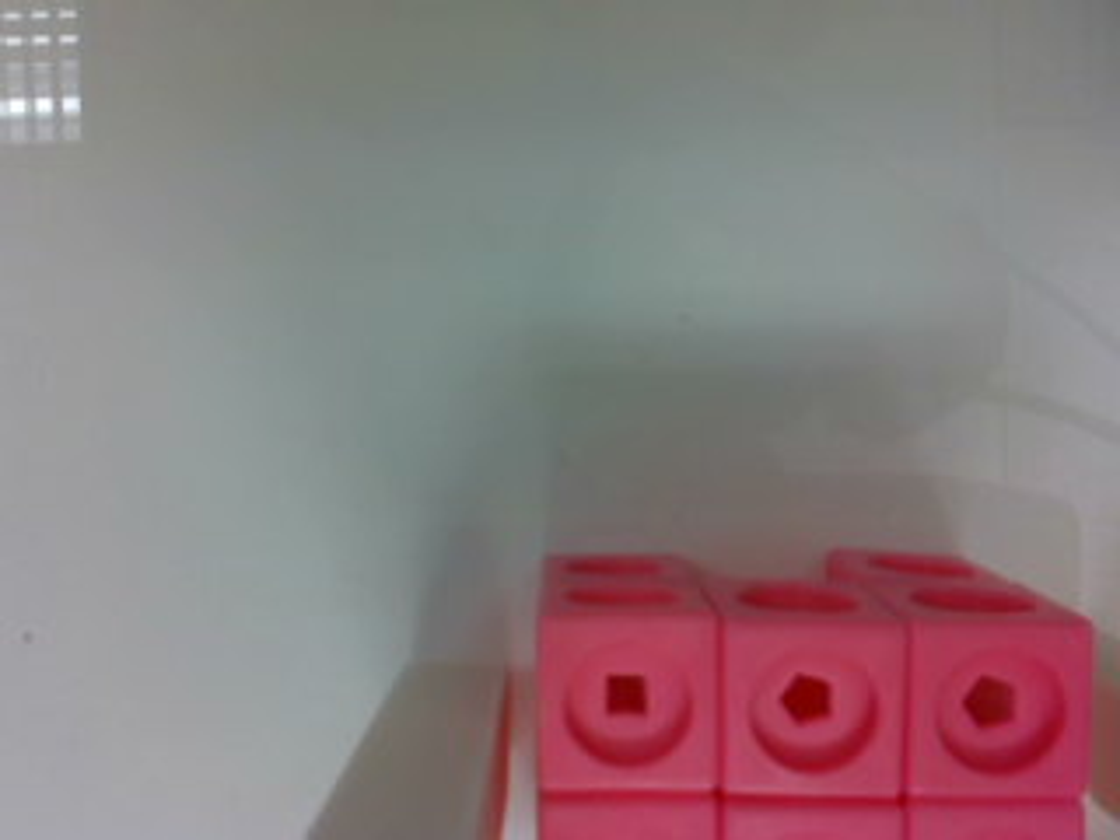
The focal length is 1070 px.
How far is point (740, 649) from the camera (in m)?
0.115
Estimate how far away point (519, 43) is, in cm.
15.0
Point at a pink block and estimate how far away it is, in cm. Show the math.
Position in the image: (813, 652)
Edges: (806, 582), (806, 796)
Size in pixels = 796 - 582 = 214 px
Real size ~ 2.5 cm
Distance from the camera = focal length * real size / size in pixels = 1070 * 2.5 / 214 = 12.5 cm
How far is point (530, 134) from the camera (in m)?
0.150
